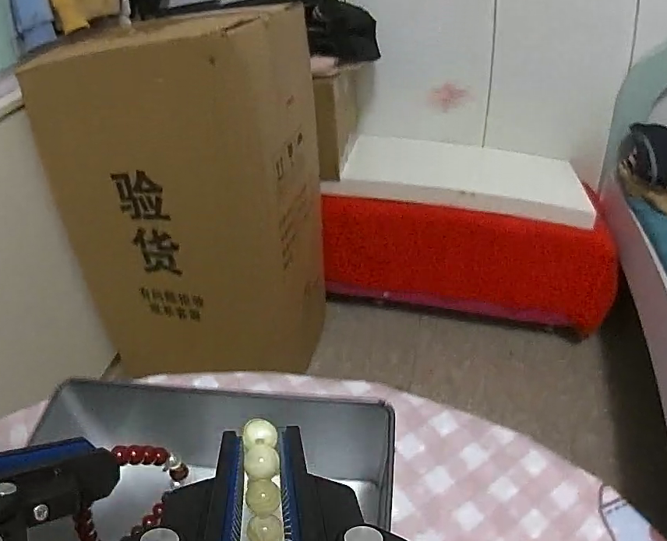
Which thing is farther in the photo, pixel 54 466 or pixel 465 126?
pixel 465 126

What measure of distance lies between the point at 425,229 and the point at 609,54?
76.3 cm

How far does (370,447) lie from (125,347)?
1.035 meters

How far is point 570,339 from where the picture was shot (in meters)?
1.270

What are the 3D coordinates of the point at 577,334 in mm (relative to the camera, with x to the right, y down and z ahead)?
(727, 163, 1285)

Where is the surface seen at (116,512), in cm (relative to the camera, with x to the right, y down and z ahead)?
(-10.4, 11.8, 19.6)

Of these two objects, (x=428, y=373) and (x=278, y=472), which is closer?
(x=278, y=472)

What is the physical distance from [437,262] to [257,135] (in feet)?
2.082

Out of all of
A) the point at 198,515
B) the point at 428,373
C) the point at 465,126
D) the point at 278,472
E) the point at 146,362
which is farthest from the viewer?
the point at 465,126

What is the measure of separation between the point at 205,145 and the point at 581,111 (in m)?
1.083

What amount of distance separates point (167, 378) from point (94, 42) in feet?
2.414

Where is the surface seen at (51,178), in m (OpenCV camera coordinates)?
(-0.538, -0.196, 0.812)

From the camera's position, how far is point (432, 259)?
1.189 meters

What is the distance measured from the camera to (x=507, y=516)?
0.660ft

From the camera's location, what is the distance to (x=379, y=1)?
46.01 inches

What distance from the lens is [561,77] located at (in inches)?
46.10

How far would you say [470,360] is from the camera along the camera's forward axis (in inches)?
48.21

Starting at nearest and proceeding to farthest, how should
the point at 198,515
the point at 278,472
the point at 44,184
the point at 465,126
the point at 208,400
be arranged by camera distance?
1. the point at 198,515
2. the point at 278,472
3. the point at 208,400
4. the point at 44,184
5. the point at 465,126

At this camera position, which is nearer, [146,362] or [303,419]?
[303,419]

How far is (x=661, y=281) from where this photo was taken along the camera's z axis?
0.869m

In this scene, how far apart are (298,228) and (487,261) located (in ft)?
1.627

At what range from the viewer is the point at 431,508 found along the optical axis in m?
0.207

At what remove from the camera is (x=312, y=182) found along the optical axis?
100.8 centimetres
